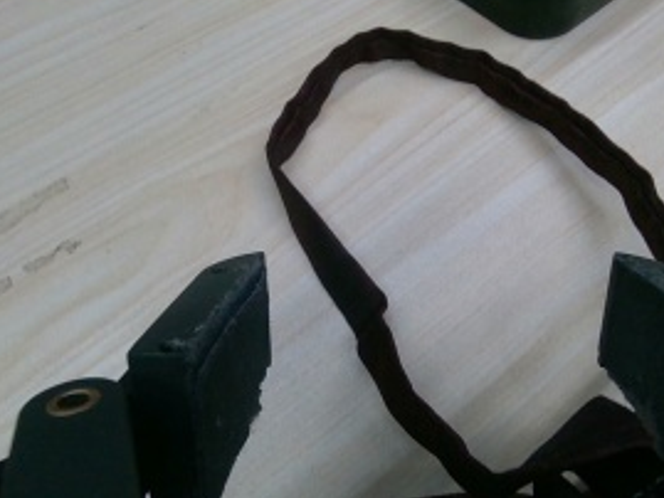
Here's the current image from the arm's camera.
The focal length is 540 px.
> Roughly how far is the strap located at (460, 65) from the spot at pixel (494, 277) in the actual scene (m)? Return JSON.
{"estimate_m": 0.083}
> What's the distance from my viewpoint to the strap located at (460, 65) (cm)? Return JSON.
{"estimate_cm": 19.2}
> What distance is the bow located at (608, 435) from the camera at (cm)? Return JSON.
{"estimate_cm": 8.7}
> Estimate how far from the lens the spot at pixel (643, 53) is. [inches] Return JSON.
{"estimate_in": 7.5}
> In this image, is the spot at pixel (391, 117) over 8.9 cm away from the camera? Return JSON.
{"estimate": true}
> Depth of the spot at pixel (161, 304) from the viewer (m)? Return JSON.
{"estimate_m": 0.169}
